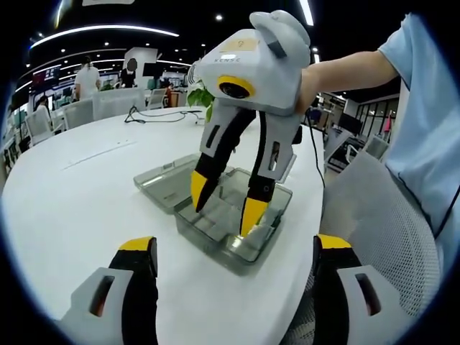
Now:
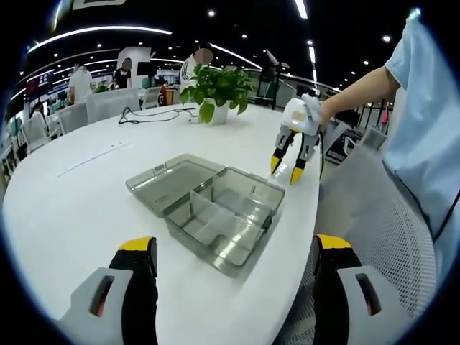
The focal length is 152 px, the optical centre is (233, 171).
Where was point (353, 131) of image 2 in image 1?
[355, 139]
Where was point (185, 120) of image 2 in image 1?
[191, 122]
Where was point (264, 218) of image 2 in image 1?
[273, 217]
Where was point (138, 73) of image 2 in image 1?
[144, 74]
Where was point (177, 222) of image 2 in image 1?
[188, 218]
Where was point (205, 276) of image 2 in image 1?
[214, 273]
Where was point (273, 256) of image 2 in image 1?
[280, 255]
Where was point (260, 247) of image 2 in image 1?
[268, 246]
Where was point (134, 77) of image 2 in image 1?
[139, 77]
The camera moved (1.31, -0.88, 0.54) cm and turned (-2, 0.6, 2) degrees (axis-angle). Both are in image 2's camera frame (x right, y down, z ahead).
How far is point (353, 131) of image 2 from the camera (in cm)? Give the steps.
Same point in image 1: (355, 139)
Lens distortion: too large to triangulate
Depth ≈ 212.1 cm
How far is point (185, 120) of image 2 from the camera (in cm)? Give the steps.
Same point in image 1: (191, 122)
Lens distortion: too large to triangulate
Depth ≈ 72.6 cm
